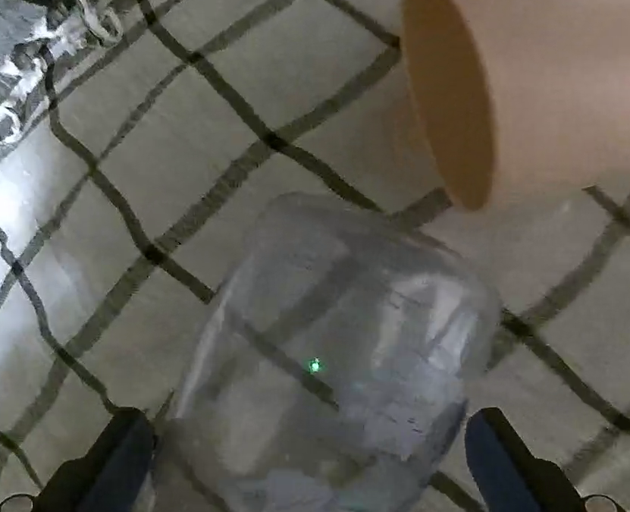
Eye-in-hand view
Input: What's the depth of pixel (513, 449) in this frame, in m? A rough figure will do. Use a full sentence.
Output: The z-distance from the camera to pixel (513, 449) is 0.08 m.
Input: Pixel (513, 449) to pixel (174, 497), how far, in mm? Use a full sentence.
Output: Going straight from pixel (513, 449) to pixel (174, 497) covers 76 mm.
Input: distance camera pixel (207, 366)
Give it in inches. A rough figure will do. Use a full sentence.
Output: The estimated depth of pixel (207, 366) from the camera is 4 in.
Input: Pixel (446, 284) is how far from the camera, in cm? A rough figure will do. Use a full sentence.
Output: The range from the camera to pixel (446, 284) is 10 cm.
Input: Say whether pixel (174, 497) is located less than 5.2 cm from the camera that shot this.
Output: No.
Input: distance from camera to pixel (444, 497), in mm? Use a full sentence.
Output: The depth of pixel (444, 497) is 132 mm.
